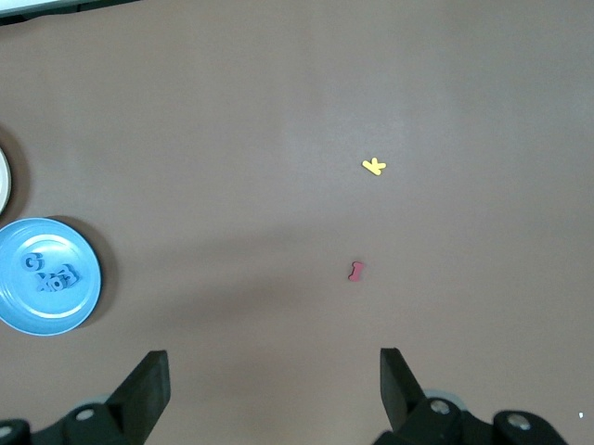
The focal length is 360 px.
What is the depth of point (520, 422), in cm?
9.3
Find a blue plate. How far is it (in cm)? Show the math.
Position in the image: (50, 273)
Endpoints: (50, 220), (50, 335)
Size in pixels = 335 − 220 = 115 px
Actual size ≈ 19.5 cm
Depth = focal length × actual size ÷ size in pixels = 360 × 19.5 ÷ 115 = 61.0 cm
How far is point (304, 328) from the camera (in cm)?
61.2
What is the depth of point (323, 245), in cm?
59.7
